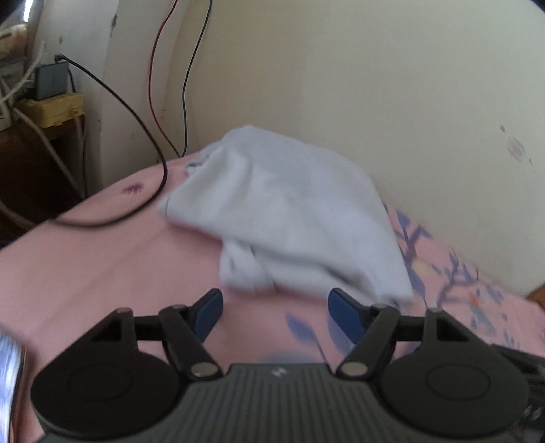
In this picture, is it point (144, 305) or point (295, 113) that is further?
point (295, 113)

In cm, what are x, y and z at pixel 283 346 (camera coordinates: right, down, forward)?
(0.3, 7.1, 15.0)

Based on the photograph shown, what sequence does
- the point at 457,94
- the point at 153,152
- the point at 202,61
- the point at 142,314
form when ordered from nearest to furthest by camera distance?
1. the point at 142,314
2. the point at 457,94
3. the point at 202,61
4. the point at 153,152

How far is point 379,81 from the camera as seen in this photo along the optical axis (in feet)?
0.90

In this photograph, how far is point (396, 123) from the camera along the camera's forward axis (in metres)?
0.30

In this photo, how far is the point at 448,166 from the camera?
0.29 m

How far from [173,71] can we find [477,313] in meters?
0.59

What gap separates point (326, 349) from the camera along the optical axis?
0.515ft

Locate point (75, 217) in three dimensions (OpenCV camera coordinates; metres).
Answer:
(-0.172, -0.014, 0.163)

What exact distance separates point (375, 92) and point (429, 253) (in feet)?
0.77

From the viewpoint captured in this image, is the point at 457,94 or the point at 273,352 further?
the point at 457,94

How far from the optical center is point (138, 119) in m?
0.33

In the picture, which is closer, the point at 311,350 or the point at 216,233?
the point at 311,350

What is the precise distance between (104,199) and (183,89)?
28.1cm

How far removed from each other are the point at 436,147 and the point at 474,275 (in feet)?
0.69

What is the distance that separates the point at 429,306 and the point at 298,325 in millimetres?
157

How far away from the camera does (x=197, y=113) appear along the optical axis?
38.5cm

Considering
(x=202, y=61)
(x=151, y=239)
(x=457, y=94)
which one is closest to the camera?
(x=151, y=239)

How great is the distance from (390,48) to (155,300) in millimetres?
379

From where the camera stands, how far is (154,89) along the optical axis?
1.129ft

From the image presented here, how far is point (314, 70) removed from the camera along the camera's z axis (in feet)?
0.97

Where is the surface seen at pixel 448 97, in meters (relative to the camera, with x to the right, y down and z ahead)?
(0.227, -0.183, 0.248)

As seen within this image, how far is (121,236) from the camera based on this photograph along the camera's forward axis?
17.1cm
